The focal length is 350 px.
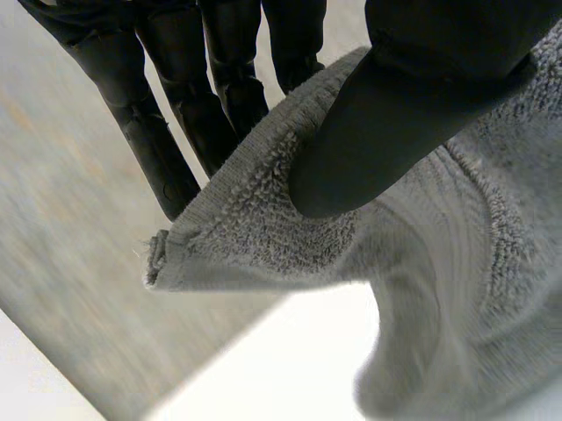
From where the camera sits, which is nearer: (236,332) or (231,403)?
(231,403)

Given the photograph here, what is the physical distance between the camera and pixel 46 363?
1.967 feet

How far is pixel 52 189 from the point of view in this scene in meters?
0.61

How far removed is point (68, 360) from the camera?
2.042 feet

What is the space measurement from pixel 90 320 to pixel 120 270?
104 mm

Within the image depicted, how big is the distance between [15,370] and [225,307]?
34.9cm

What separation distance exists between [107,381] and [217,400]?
0.23 m

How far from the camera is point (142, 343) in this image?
660 mm

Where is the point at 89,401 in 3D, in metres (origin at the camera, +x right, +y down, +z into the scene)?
(-0.355, 0.347, 0.629)

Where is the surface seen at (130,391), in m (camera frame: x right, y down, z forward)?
(-0.289, 0.342, 0.654)

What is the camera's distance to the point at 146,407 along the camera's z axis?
26.04 inches

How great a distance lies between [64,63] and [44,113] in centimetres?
9.7

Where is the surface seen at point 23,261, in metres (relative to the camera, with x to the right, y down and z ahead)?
(-0.454, 0.085, 0.600)

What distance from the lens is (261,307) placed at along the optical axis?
72.5 cm

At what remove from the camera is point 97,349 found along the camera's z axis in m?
0.64

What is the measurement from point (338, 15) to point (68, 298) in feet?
2.64

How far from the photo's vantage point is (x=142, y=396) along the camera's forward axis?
660 mm

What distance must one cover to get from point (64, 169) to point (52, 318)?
0.27 m

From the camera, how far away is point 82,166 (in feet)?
2.05
